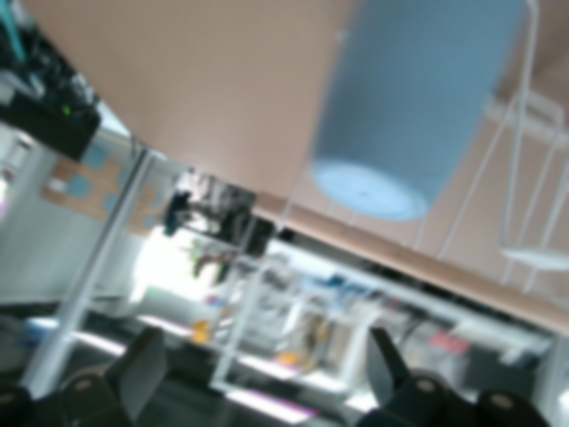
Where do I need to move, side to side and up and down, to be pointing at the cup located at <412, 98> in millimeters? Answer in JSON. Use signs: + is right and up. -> {"right_mm": 54, "up_mm": 107}
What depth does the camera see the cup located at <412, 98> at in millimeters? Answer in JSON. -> {"result_mm": 118}
